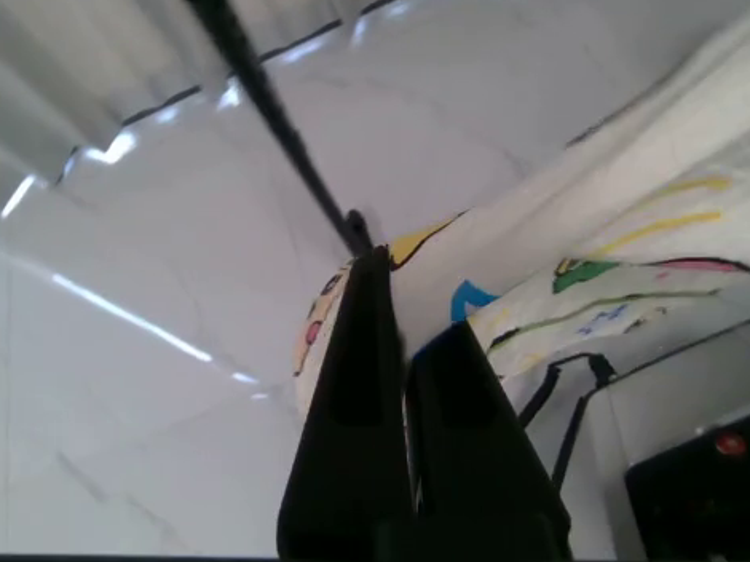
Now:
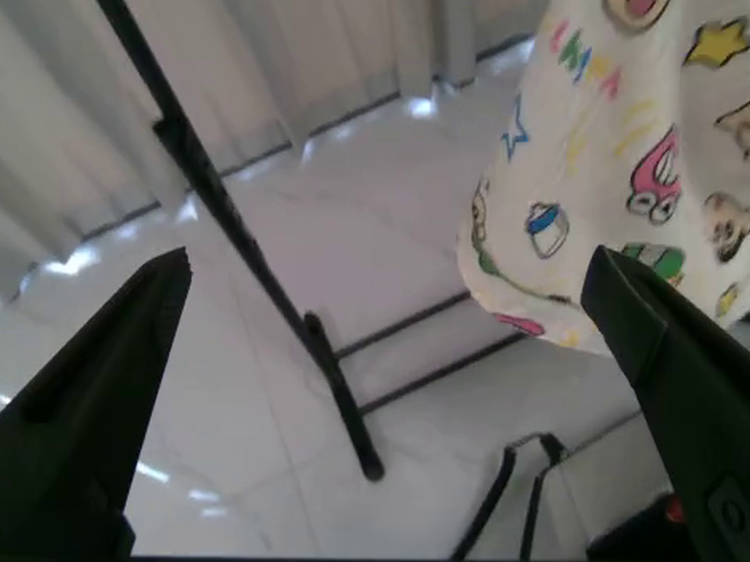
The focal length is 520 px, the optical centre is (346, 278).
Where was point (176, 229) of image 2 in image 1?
[216, 114]
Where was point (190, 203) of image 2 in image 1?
[232, 89]
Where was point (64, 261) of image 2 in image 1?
[104, 148]
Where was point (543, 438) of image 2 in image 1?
[592, 358]
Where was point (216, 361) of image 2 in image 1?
[257, 255]
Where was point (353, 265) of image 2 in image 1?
[402, 162]
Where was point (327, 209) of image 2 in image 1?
[377, 99]
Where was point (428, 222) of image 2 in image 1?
[487, 118]
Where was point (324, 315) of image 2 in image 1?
[369, 214]
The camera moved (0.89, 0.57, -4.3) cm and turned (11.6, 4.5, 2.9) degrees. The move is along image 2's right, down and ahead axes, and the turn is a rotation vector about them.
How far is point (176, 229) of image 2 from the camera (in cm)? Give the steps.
In image 1: (216, 114)
Lens distortion: small
Corrected for the turn = (216, 114) rotated by (-11.6, -4.5, -2.9) degrees = (172, 229)
Shift in x = 172 - 176 = -4 px, too small to triangulate
Estimated depth ≈ 147.4 cm
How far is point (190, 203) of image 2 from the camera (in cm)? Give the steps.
In image 1: (232, 89)
Lens distortion: small
Corrected for the turn = (232, 89) rotated by (-11.6, -4.5, -2.9) degrees = (188, 206)
Shift in y = 206 - 203 = 3 px, too small to triangulate
Estimated depth ≈ 149.6 cm
